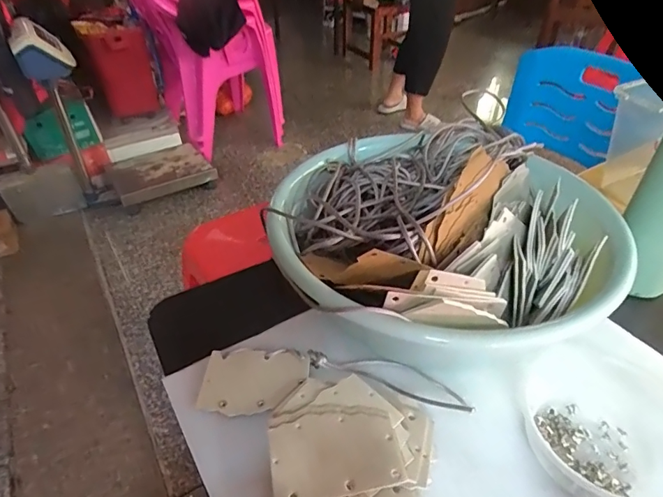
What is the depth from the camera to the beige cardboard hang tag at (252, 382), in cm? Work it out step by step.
Edges: (206, 369), (309, 376)
Physical size across the view ≈ 8.3 cm
Size in pixels = √((309 − 206)² + (376 − 369)²) = 103 px
Focal length ≈ 440 px
Depth = focal length × physical size / size in pixels = 440 × 8.3 / 103 = 35.5 cm
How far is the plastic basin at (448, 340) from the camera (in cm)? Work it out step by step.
Edges: (270, 245), (636, 245)
Physical size across the view ≈ 33.8 cm
Size in pixels = 636 − 270 = 366 px
Depth = focal length × physical size / size in pixels = 440 × 33.8 / 366 = 40.6 cm
